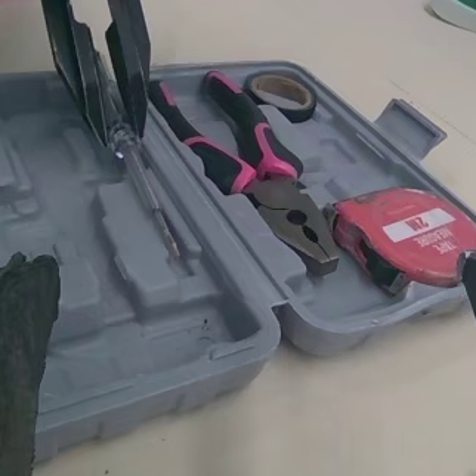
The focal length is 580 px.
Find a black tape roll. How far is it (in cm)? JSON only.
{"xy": [278, 90], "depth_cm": 34.3}
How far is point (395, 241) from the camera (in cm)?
23.1
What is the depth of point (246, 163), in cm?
25.8
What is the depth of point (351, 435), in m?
0.176
